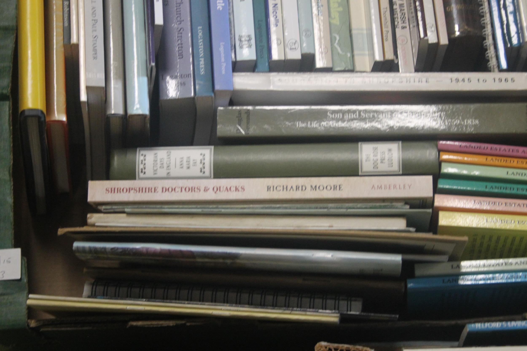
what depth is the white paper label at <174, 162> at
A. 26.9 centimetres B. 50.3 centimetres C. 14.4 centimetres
B

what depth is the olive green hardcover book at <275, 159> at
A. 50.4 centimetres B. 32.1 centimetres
A

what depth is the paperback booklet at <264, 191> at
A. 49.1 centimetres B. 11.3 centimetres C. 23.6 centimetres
A

